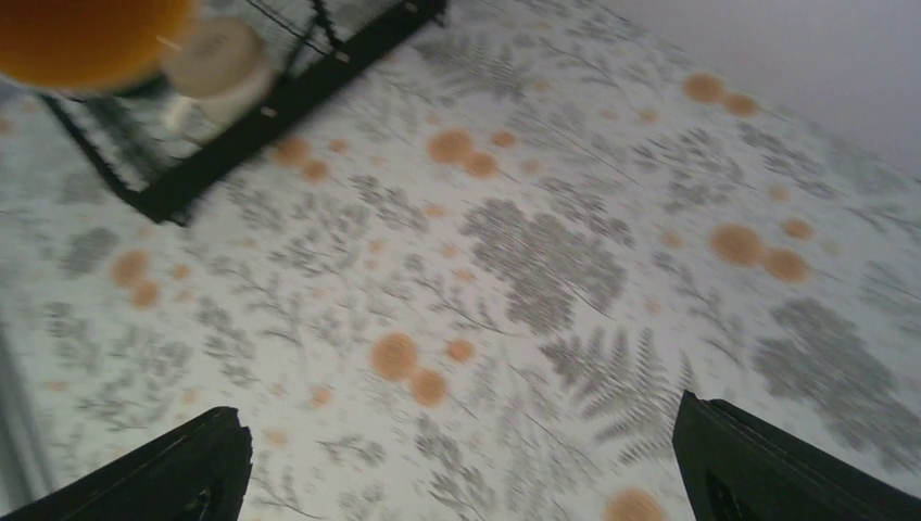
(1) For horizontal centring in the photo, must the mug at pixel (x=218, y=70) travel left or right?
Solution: right
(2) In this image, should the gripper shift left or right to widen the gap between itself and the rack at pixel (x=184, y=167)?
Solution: right
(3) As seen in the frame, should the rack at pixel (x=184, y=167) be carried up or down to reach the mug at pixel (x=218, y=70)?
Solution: up
